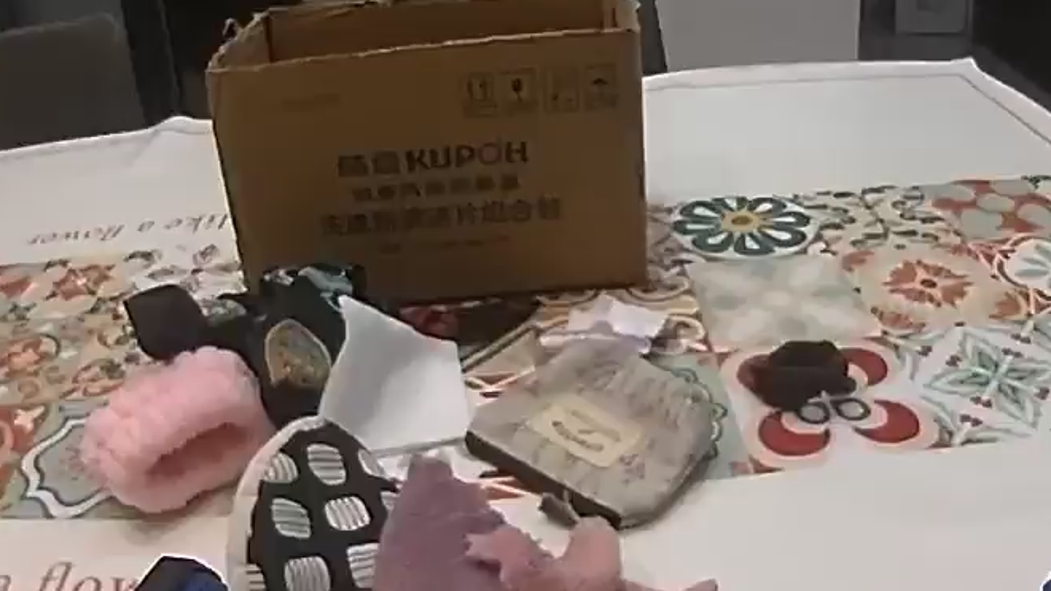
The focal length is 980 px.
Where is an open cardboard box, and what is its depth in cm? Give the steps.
Location: (430, 177)
Endpoints: (217, 142), (644, 139)
Size in pixels = sqrt((644 - 217)^2 + (142 - 139)^2) = 427 px
Real size: about 23.1 cm
Depth = focal length * real size / size in pixels = 980 * 23.1 / 427 = 53.0 cm
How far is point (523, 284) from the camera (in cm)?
55.5
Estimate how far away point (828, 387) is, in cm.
45.6
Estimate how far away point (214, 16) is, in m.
3.49
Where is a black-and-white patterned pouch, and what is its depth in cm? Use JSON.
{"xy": [311, 528], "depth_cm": 34.3}
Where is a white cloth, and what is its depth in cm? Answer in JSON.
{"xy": [398, 392], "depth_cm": 46.6}
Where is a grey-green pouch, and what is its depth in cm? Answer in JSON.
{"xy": [597, 448], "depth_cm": 42.0}
